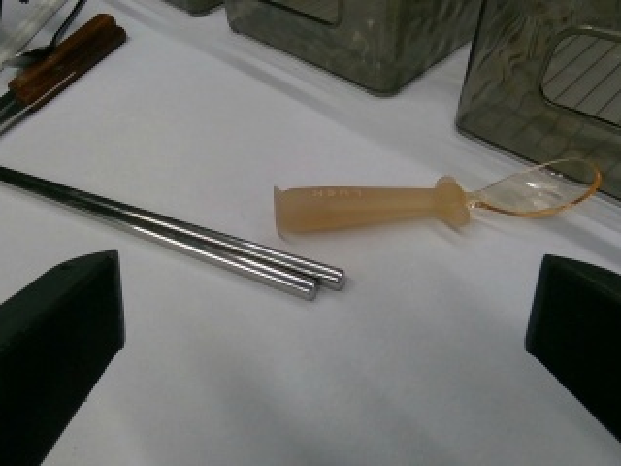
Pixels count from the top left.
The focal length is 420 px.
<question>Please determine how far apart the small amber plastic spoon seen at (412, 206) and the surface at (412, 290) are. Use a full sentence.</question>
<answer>The real-world distance between the small amber plastic spoon seen at (412, 206) and the surface at (412, 290) is approximately 3.7 cm.</answer>
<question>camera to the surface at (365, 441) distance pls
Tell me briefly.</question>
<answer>The surface at (365, 441) sits 12.9 cm from the camera.</answer>
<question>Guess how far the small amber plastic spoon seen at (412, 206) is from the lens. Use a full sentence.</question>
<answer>The camera is separated from the small amber plastic spoon seen at (412, 206) by 17.9 cm.</answer>
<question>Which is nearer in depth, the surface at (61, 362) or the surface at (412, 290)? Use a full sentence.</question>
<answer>Checking the surface at (61, 362) against the surface at (412, 290), the one with less depth is the surface at (61, 362).</answer>
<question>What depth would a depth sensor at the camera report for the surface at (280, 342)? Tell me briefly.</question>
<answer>The surface at (280, 342) sits 15.1 cm from the camera.</answer>
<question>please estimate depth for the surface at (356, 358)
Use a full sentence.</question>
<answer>From where the picture was taken, the surface at (356, 358) is about 14.6 cm away.</answer>
